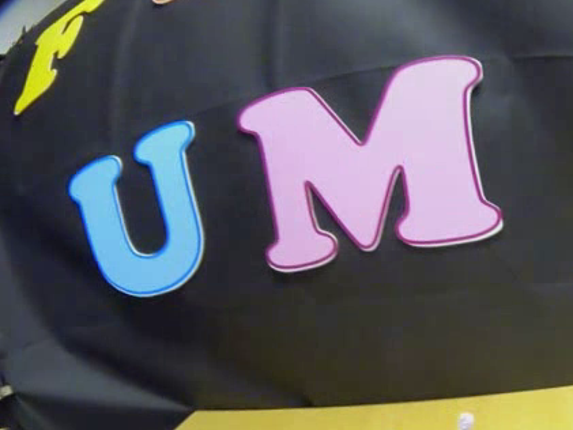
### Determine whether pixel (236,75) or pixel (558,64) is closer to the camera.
Pixel (558,64).

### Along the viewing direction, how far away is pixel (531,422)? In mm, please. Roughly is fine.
510mm.

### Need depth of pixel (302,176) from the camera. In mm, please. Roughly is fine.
672mm.

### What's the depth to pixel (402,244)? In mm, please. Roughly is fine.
631mm.

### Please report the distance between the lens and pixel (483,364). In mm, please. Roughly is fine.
623mm.

